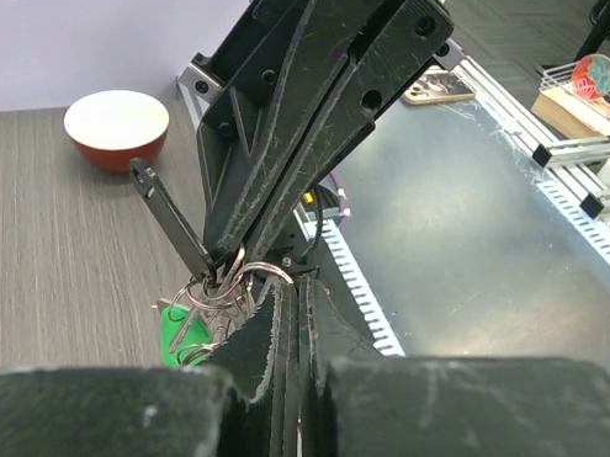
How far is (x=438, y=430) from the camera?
1.25 inches

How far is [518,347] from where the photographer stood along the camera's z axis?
0.513 m

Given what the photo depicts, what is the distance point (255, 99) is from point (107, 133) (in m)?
0.458

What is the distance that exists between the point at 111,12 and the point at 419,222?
1.631 ft

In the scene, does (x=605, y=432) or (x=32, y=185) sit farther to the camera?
(x=32, y=185)

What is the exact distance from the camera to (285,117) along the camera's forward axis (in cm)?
16.3

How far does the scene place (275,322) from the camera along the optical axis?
0.102 meters

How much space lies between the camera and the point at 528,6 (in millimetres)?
3635

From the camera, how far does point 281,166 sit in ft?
0.532

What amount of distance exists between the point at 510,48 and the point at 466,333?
304.5 centimetres

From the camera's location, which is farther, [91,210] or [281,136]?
[91,210]

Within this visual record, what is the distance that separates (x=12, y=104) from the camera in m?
0.674

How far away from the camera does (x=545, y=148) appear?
0.741 m

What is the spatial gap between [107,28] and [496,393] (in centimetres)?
74.5

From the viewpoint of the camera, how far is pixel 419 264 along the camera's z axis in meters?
0.571

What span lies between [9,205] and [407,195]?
1.581 feet

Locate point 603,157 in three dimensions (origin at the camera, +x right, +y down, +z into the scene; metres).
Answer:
(0.478, -0.115, 0.765)

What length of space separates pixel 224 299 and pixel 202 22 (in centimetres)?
65.1

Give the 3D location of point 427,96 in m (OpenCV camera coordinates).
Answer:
(0.208, -0.225, 0.822)

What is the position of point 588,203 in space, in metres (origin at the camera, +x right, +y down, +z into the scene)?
(0.407, -0.035, 0.687)

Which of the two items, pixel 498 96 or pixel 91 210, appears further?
pixel 498 96

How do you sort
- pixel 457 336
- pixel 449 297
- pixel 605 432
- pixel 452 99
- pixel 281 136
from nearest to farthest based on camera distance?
pixel 605 432 < pixel 281 136 < pixel 457 336 < pixel 449 297 < pixel 452 99

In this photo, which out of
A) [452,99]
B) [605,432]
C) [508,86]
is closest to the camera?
[605,432]
